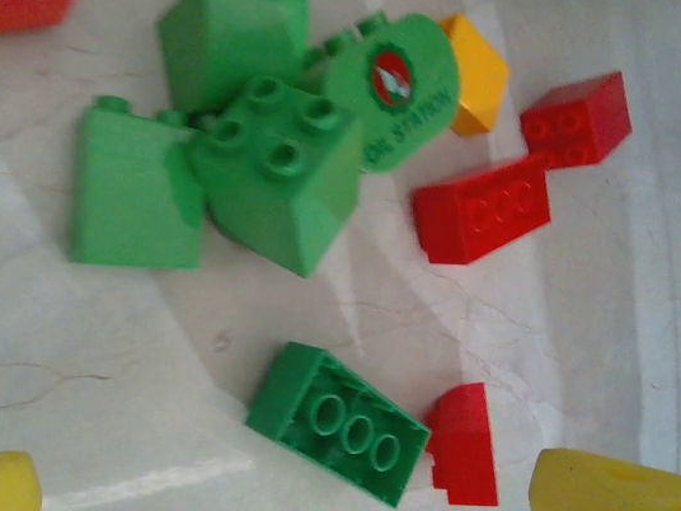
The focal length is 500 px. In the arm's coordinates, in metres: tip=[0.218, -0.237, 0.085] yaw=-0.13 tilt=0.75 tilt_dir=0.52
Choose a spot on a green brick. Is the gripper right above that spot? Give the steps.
Green brick: pixel (338, 422)
Going straight down, the gripper lands at: (147, 404)
Error right in the image ≈ 0.054 m
Error up in the image ≈ -0.009 m
Image right, in the arm's axes = (cos(yaw), sin(yaw)) = (cos(-0.13), sin(-0.13)) = (0.992, -0.130)
Image up, in the arm's axes = (-sin(yaw), cos(yaw)) = (0.130, 0.992)
Move = error right × image right + error up × image up = 0.054 × (0.992, -0.130) + (-0.009) × (0.130, 0.992) = (0.052, -0.016) m
New position = tip + move = (0.218, -0.237) + (0.052, -0.016) = (0.270, -0.253) m
Length of the move = √(0.052² + (-0.016)²) = 0.054 m
Lined up (within 0.02 m)? 0.054 ≥ 0.02, so no
